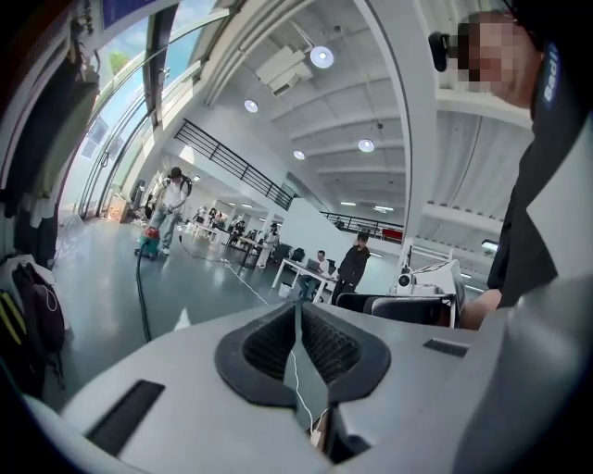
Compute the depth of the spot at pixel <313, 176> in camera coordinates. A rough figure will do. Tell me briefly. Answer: Depth: 28 ft.
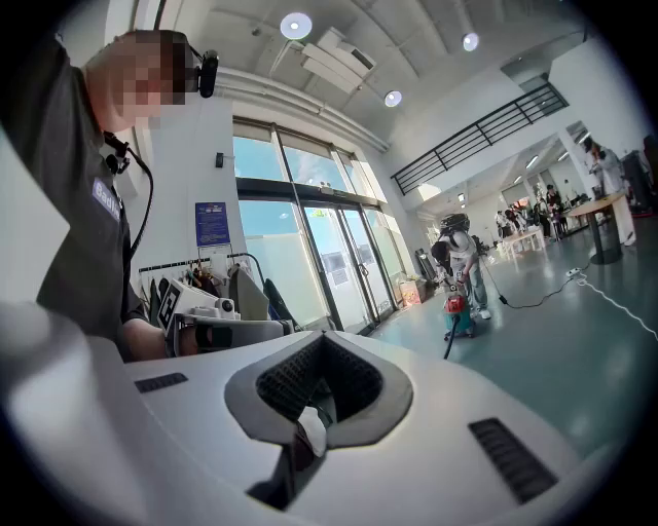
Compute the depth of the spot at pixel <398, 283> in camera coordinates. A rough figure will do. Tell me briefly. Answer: Depth: 11 ft.
